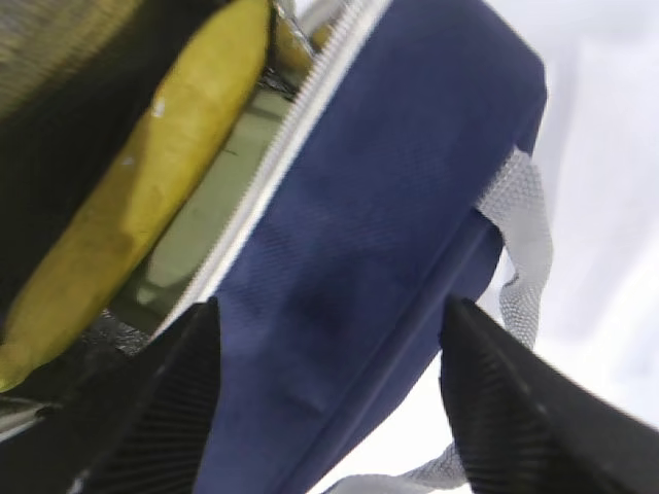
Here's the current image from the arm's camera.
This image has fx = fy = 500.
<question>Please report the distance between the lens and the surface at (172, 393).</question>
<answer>Around 89 millimetres</answer>
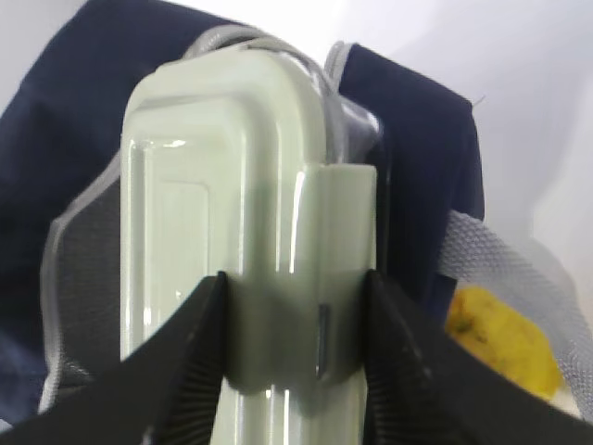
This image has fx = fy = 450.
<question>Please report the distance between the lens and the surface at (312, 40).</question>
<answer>Around 455 millimetres</answer>
